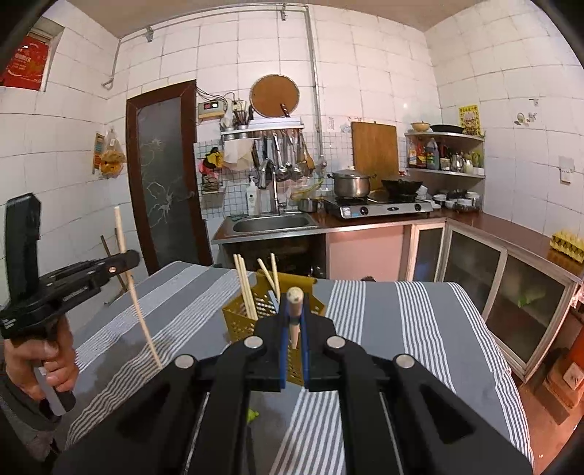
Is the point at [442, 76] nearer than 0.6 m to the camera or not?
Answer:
No
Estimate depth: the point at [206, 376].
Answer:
~0.06 m
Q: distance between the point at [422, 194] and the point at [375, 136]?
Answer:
~0.61 m
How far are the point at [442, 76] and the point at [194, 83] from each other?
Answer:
~2.33 m
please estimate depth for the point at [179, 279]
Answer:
~0.69 m
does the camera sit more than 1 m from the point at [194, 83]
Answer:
Yes
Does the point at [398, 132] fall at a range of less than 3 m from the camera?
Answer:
Yes
